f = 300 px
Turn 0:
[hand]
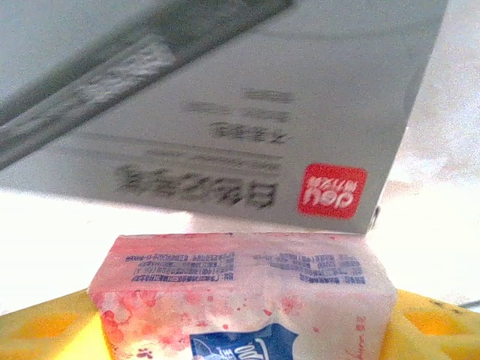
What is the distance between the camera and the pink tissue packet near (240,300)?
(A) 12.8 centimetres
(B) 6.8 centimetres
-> B
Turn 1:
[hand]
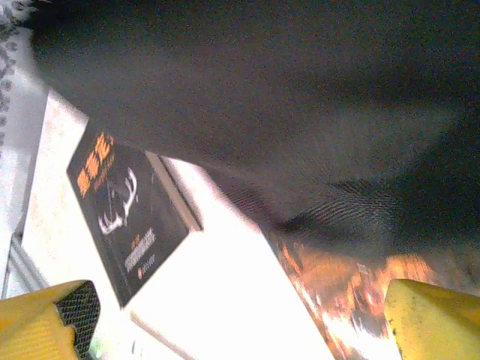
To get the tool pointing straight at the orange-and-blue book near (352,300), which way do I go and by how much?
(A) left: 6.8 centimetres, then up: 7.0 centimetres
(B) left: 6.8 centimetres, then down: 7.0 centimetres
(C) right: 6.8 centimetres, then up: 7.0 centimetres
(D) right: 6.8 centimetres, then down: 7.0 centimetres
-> D
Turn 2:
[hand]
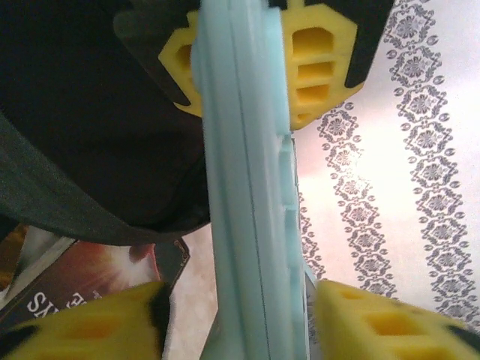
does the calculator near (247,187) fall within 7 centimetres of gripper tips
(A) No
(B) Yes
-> B
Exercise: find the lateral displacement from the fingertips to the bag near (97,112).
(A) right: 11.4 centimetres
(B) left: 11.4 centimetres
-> B
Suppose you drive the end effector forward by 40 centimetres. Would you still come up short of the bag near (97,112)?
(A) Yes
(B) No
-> B
